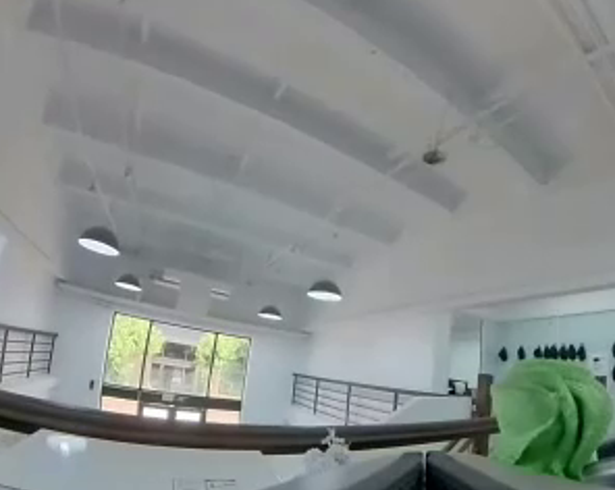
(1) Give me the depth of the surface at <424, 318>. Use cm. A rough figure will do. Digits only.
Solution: 435
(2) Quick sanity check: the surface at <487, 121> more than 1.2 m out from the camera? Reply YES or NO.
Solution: YES
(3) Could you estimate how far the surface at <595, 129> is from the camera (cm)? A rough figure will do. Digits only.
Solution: 213
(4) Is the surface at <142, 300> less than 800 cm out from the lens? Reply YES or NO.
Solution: YES
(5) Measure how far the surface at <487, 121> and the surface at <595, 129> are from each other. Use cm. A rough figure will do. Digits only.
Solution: 108
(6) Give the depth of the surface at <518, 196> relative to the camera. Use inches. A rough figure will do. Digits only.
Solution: 127
